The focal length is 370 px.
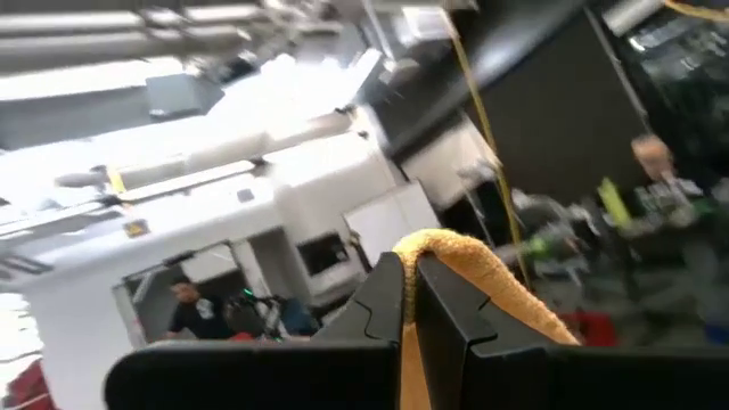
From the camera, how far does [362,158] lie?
5331mm

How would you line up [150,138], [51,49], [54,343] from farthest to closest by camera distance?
[54,343] > [150,138] > [51,49]

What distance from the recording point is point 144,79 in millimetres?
2642

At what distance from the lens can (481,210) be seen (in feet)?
14.540

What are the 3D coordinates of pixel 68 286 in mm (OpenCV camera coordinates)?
(-3671, 950, 4474)

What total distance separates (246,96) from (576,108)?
109.16 inches

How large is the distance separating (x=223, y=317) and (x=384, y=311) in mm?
3739

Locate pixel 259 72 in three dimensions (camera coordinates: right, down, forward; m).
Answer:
(-0.824, -1.035, 2.780)

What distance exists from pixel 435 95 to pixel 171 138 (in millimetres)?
2832

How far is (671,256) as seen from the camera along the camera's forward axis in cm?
269.4

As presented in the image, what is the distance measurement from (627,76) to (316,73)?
250.2 centimetres

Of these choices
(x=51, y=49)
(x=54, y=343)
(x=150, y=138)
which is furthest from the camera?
(x=54, y=343)

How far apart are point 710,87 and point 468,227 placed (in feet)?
8.486

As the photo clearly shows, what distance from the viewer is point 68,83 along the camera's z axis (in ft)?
8.241

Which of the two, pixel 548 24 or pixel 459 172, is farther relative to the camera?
pixel 459 172

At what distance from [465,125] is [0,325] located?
622.1 cm

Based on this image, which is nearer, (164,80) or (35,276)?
(164,80)

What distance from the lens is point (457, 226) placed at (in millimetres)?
4787

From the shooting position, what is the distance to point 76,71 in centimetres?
242.0

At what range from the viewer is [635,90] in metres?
2.810

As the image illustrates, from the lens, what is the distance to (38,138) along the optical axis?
2.402m

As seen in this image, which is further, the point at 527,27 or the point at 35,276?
the point at 35,276

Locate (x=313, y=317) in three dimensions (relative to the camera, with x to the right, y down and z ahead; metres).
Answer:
(-0.494, 0.986, 3.359)
